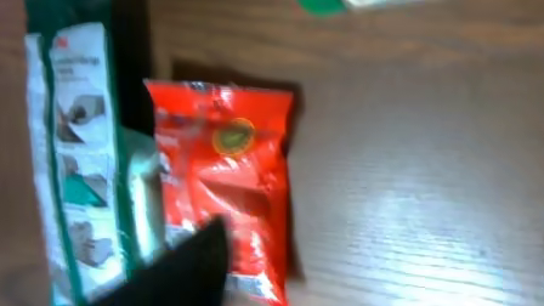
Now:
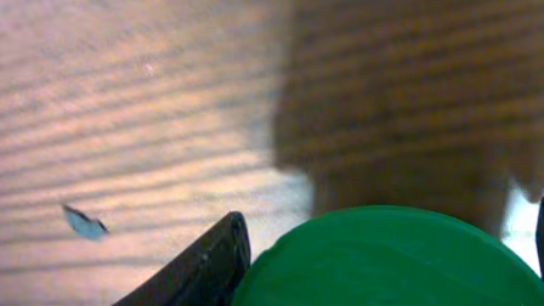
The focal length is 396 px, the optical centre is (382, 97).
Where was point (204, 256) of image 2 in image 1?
on the gripper
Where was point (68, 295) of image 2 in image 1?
out of view
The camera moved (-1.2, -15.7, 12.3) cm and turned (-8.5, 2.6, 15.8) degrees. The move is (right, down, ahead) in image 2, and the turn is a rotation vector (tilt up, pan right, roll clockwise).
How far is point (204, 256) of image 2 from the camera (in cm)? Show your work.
Same point in image 1: it moves with the camera, so can't triangulate
Estimated depth ~ 6.8 cm
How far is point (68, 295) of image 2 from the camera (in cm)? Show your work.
Same point in image 1: out of view, so can't triangulate
Estimated depth ~ 14.4 cm
